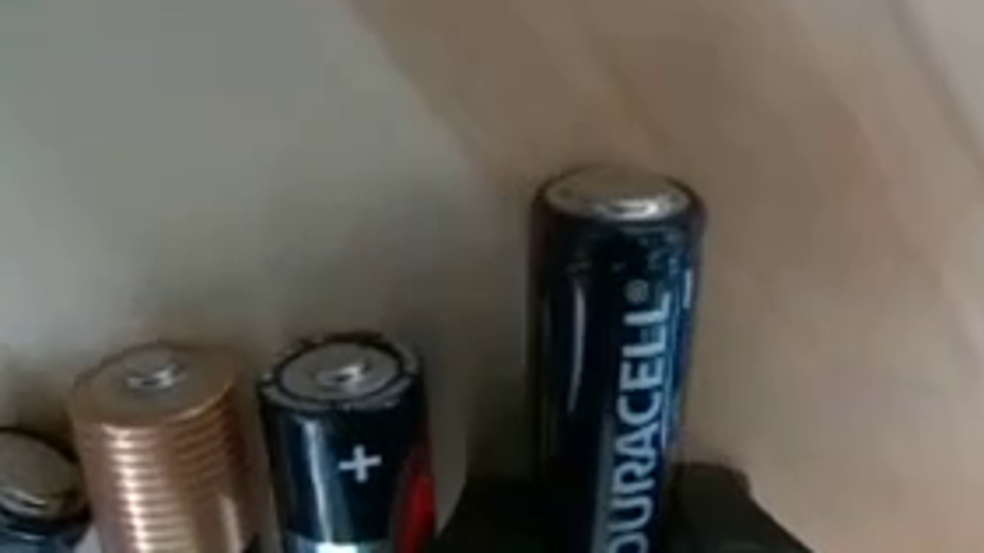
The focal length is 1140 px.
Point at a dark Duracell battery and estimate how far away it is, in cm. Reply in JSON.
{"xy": [614, 218], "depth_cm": 8.1}
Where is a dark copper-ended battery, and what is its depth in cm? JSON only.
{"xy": [152, 397], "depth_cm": 8.9}
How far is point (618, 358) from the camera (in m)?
0.085
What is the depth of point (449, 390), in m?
0.098
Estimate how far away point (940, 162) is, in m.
0.091
